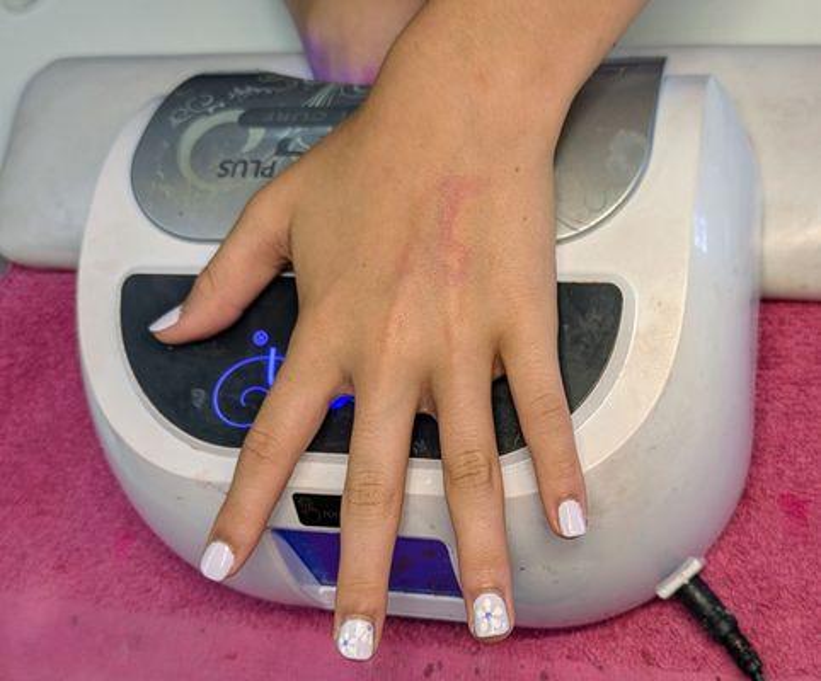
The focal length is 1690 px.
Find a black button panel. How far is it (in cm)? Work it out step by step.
Pixel: (261, 346)
Opposite edges: (132, 363), (605, 363)
Size in pixels = 605 - 132 = 473 px
Actual size ≈ 14.8 cm
Distance from the camera = focal length * actual size / size in pixels = 1690 * 14.8 / 473 = 52.9 cm
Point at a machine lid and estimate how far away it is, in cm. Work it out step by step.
Pixel: (295, 114)
Opposite edges: (137, 150), (648, 135)
Size in pixels = sqrt((648 - 137)^2 + (150 - 135)^2) = 511 px
Actual size ≈ 16.9 cm
Distance from the camera = focal length * actual size / size in pixels = 1690 * 16.9 / 511 = 55.9 cm
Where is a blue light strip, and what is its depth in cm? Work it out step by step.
Pixel: (404, 566)
Opposite edges: (271, 530), (455, 576)
Size in pixels = sqrt((455 - 271)^2 + (576 - 530)^2) = 190 px
Actual size ≈ 5.9 cm
Distance from the camera = focal length * actual size / size in pixels = 1690 * 5.9 / 190 = 52.5 cm
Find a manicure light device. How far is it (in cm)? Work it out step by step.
Pixel: (610, 343)
Opposite edges: (79, 327), (753, 353)
Size in pixels = sqrt((753 - 79)^2 + (353 - 327)^2) = 675 px
Actual size ≈ 20.8 cm
Distance from the camera = focal length * actual size / size in pixels = 1690 * 20.8 / 675 = 52.1 cm
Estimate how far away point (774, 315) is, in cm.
59.6
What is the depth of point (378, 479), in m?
0.487
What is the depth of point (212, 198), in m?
0.555
